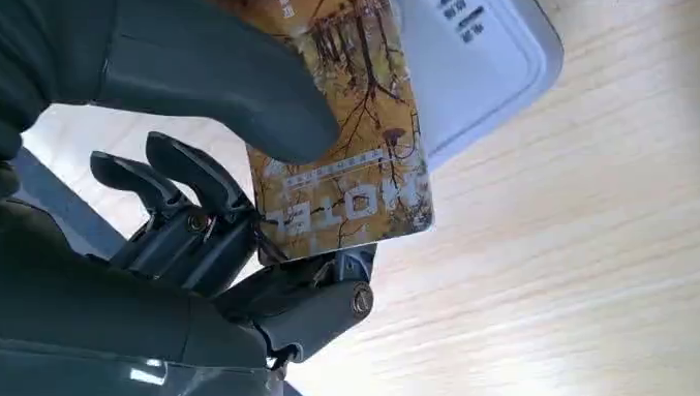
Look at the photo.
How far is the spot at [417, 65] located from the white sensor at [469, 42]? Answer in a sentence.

The real-world distance between the spot at [417, 65] and the white sensor at [469, 42] is approximately 16 mm.

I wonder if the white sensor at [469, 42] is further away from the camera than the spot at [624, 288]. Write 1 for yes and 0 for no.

0

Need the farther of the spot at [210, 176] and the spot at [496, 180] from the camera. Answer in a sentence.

Comparing how far the spot at [210, 176] and the spot at [496, 180] are from the camera, the farther is the spot at [496, 180].

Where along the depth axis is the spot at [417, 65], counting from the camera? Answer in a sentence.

The spot at [417, 65] sits 133 mm from the camera.

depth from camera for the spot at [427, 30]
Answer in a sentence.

Seen from the camera, the spot at [427, 30] lies at a depth of 129 mm.

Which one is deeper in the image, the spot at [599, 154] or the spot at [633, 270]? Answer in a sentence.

Looking at the spot at [633, 270] and the spot at [599, 154], the one further back is the spot at [633, 270].

